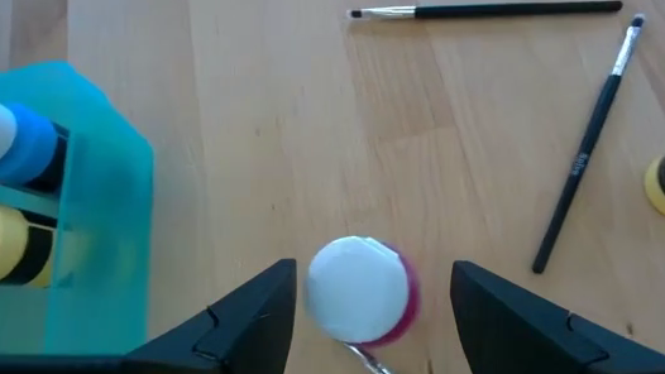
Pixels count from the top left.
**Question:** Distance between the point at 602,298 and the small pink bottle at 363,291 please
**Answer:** 136 mm

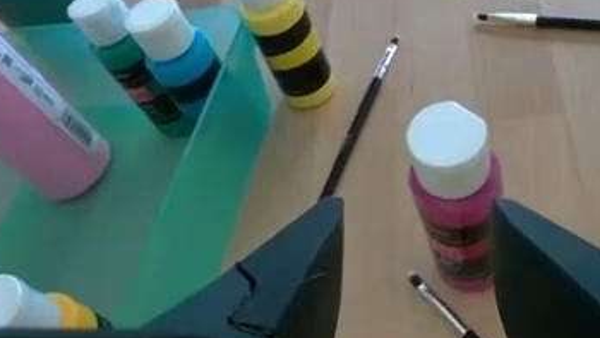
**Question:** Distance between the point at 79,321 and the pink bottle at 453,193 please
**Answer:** 145 mm

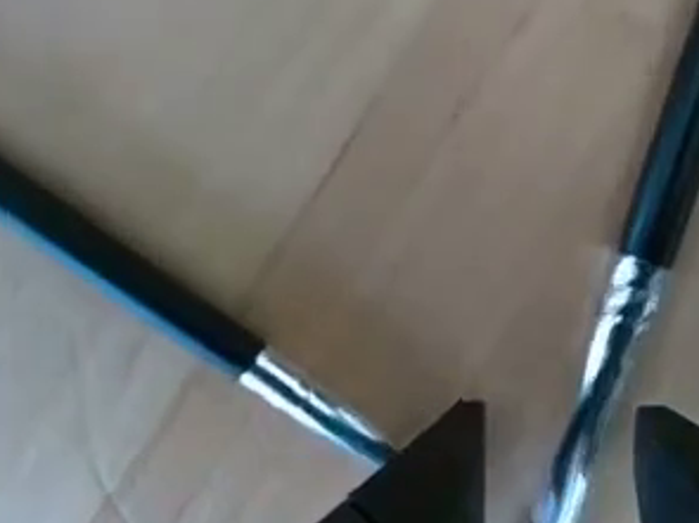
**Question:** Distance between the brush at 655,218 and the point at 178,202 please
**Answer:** 61 mm

